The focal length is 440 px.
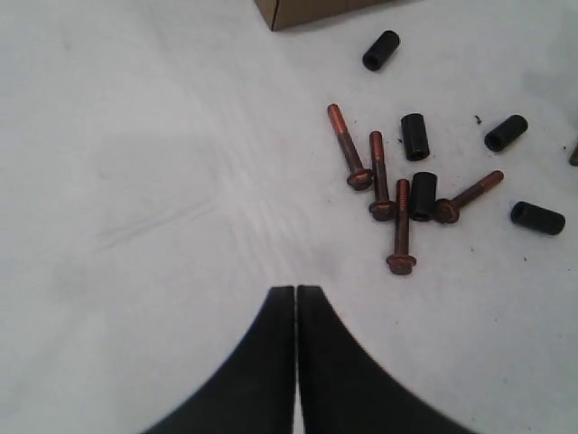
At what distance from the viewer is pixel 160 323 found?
0.265 metres

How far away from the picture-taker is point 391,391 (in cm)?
7.0

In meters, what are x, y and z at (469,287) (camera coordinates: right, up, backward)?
(0.127, -0.064, -0.317)

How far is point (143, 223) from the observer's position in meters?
0.285

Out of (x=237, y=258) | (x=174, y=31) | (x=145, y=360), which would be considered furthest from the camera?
(x=174, y=31)

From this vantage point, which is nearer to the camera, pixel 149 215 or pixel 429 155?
pixel 149 215

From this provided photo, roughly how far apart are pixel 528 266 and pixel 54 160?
340 mm

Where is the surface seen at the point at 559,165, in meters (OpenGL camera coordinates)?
(0.226, 0.027, -0.377)

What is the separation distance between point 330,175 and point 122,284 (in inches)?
6.21

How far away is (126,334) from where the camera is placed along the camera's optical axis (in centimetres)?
26.0

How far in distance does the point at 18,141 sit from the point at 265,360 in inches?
10.88

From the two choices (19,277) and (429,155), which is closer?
(19,277)

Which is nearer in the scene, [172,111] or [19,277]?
[19,277]

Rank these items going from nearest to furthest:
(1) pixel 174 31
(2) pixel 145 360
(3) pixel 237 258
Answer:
1. (2) pixel 145 360
2. (3) pixel 237 258
3. (1) pixel 174 31

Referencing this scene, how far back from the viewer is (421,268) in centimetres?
31.5

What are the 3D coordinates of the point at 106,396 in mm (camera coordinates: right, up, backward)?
(-100, -109, -246)

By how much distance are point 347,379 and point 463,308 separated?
0.265 meters

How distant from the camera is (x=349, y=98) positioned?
0.358m

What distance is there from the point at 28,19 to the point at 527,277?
16.04 inches

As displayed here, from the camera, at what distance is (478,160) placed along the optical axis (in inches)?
14.26

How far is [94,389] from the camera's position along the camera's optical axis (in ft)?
0.808

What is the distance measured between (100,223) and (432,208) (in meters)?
0.223

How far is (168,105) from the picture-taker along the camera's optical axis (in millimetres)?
321
